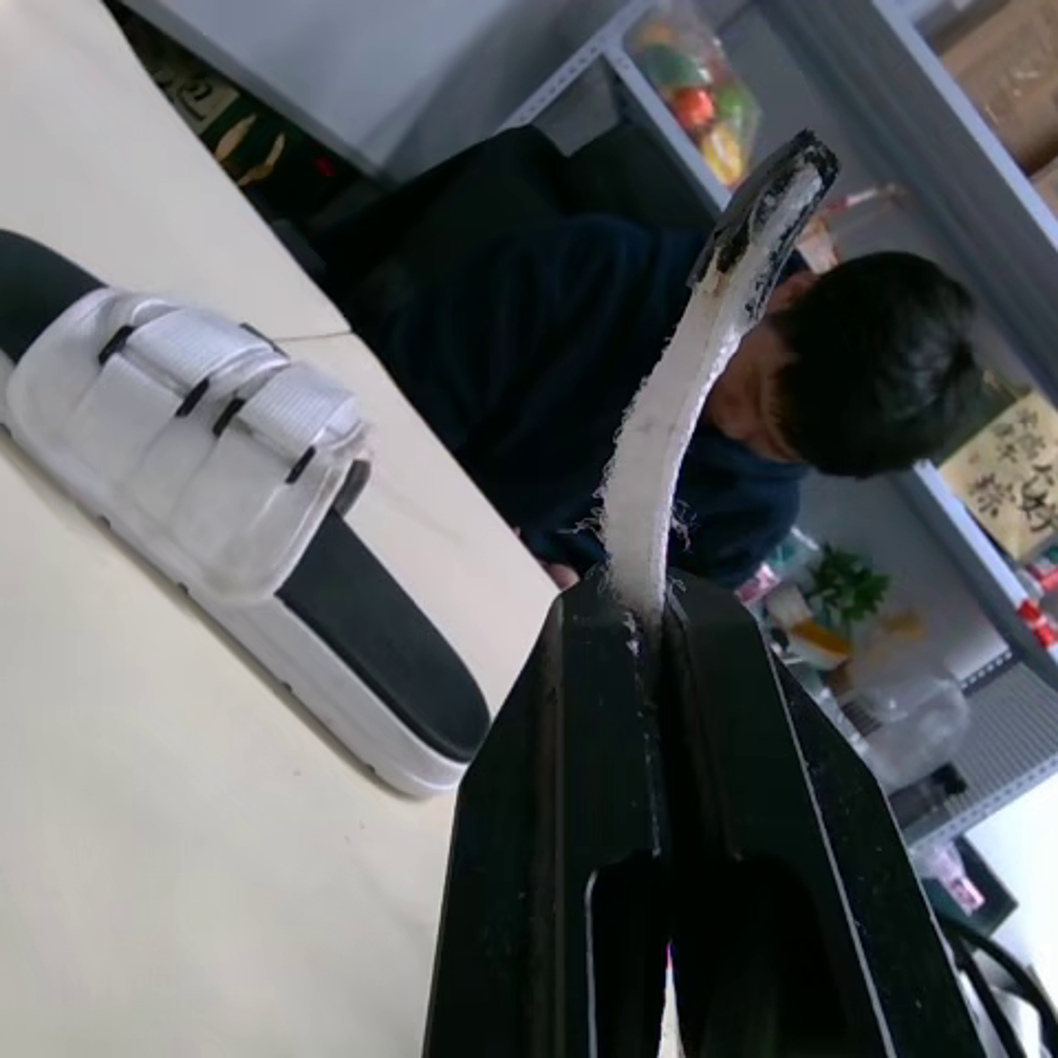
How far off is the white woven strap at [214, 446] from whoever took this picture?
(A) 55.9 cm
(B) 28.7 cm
(B)

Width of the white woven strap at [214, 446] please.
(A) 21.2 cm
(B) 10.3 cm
(B)

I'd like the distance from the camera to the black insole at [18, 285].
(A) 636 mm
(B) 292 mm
(B)

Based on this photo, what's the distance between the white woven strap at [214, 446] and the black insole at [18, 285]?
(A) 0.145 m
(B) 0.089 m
(B)

